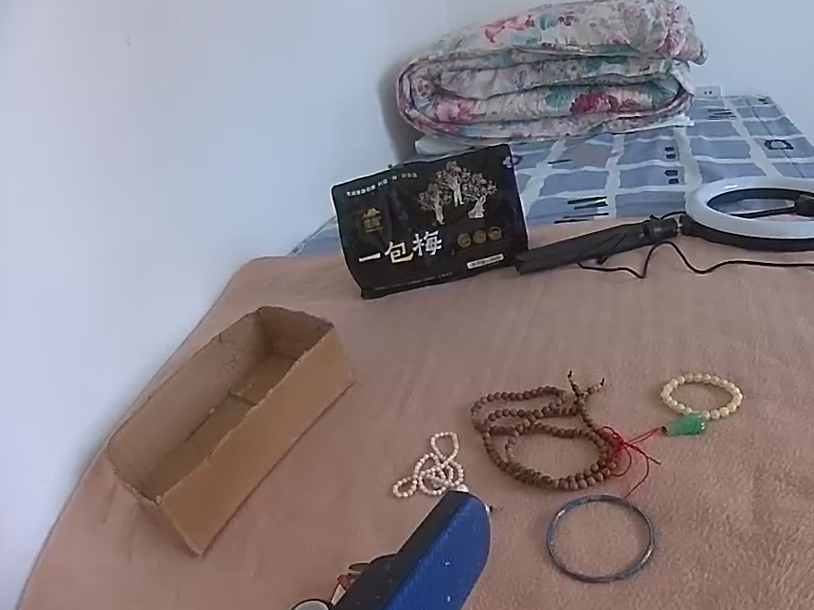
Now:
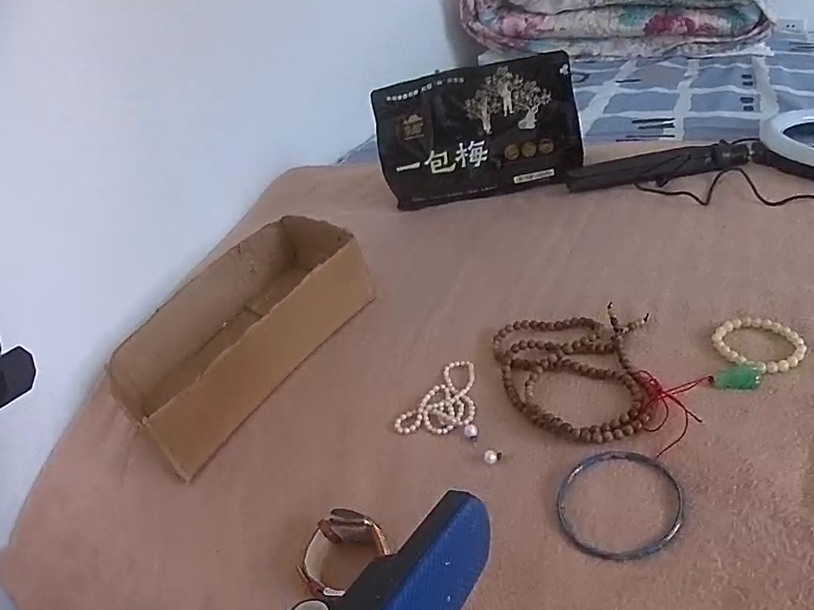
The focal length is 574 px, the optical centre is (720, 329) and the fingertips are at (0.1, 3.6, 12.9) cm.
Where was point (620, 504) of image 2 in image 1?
[600, 537]
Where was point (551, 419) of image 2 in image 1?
[532, 473]
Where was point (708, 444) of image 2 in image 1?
[668, 482]
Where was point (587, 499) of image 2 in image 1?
[572, 536]
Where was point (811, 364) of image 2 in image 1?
[748, 408]
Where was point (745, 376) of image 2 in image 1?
[693, 424]
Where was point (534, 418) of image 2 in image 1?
[517, 474]
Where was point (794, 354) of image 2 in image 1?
[732, 401]
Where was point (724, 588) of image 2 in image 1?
[696, 595]
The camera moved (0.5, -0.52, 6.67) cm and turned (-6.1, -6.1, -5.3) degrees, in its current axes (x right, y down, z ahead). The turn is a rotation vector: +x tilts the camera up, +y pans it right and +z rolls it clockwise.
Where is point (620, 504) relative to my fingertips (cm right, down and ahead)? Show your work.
Same point in image 1: (600, 537)
Lens distortion: too large to triangulate
Depth ≈ 30.5 cm
Right of the camera ≈ -5.6 cm
Down from the camera ≈ 9.7 cm
Offset = (right, down, depth) - fingertips = (-5.6, 9.7, 30.5) - (0.1, 3.6, 12.9) = (-5.7, 6.1, 17.6) cm
Would closing now pinch that exact spot? no
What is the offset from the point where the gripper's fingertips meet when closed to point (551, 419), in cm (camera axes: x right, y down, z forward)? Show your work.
Same point in image 1: (532, 473)
Lens distortion: too large to triangulate
Depth ≈ 33.8 cm
Right of the camera ≈ -10.4 cm
Down from the camera ≈ 5.5 cm
Offset = (right, down, depth) - fingertips = (-10.4, 5.5, 33.8) - (0.1, 3.6, 12.9) = (-10.5, 1.9, 20.9) cm
Would closing now pinch that exact spot? no
